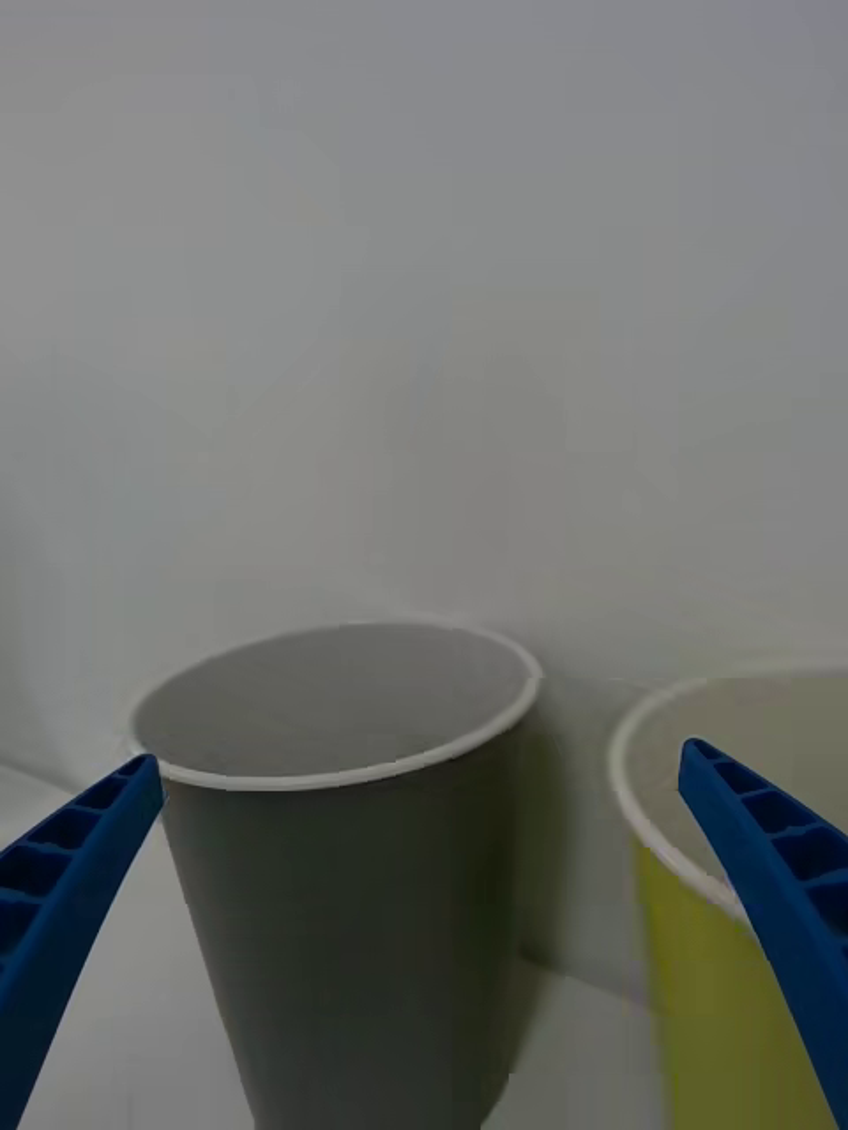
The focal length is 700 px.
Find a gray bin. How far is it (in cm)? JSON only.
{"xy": [336, 883], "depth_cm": 27.5}
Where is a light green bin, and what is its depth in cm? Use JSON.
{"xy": [705, 952], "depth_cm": 19.4}
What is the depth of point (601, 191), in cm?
32.6
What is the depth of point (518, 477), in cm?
38.2
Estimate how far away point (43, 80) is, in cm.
50.9
